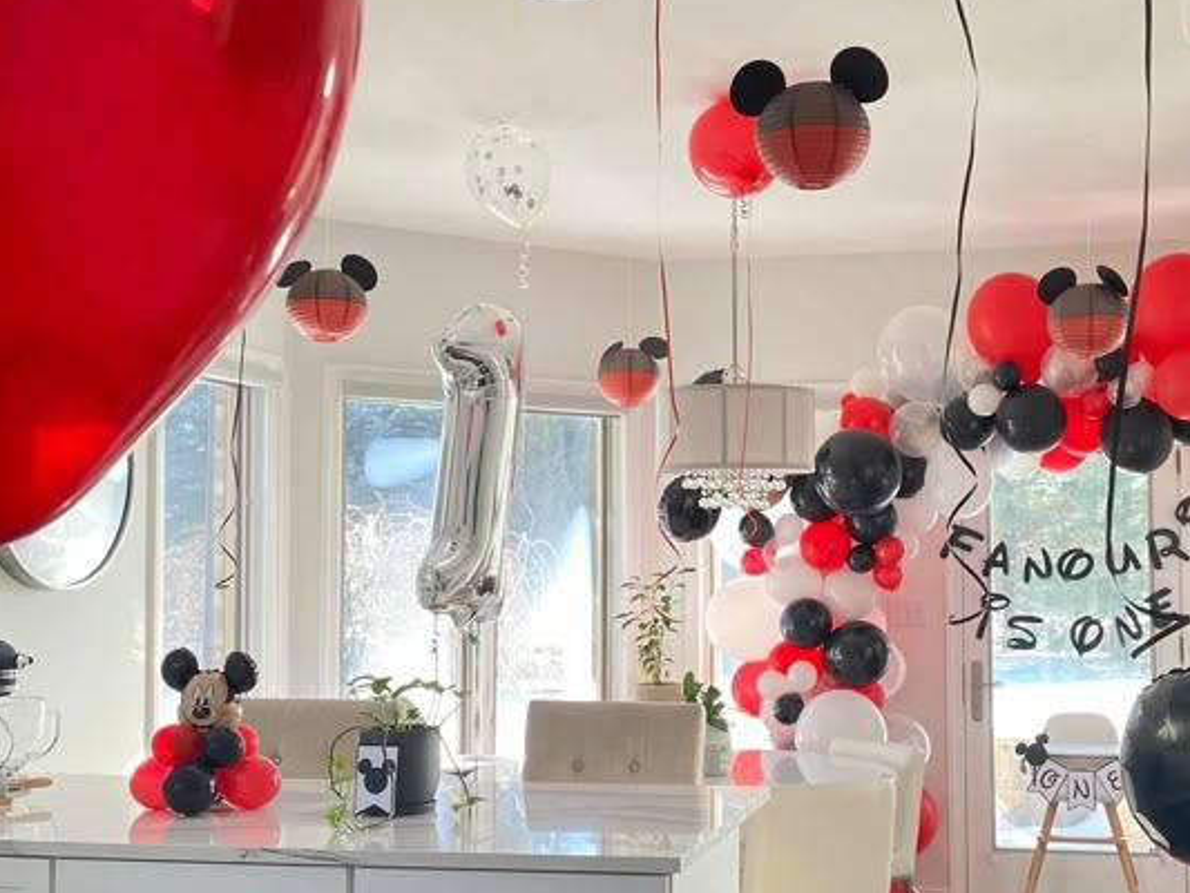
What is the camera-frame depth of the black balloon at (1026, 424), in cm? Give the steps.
Edges: (1037, 382), (1037, 456)
Actual size across the view ≈ 22.0 cm
Apparent size = 456 - 382 = 74 px
Focal length ≈ 1630 px
Distance from the camera = focal length * actual size / apparent size = 1630 * 22.0 / 74 = 484.6 cm
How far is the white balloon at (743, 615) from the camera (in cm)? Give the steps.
Edges: (743, 577), (743, 662)
Actual size across the view ≈ 31.5 cm
Apparent size = 662 - 577 = 85 px
Distance from the camera = focal length * actual size / apparent size = 1630 * 31.5 / 85 = 604.1 cm
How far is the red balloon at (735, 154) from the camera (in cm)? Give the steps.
Edges: (716, 97), (750, 198)
Actual size across the view ≈ 24.8 cm
Apparent size = sqrt((750 - 716)^2 + (198 - 97)^2) = 107 px
Distance from the camera = focal length * actual size / apparent size = 1630 * 24.8 / 107 = 377.8 cm
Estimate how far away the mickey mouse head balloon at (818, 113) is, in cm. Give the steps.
Edges: (727, 94), (886, 94)
Actual size across the view ≈ 30.4 cm
Apparent size = 886 - 727 = 159 px
Distance from the camera = focal length * actual size / apparent size = 1630 * 30.4 / 159 = 311.6 cm
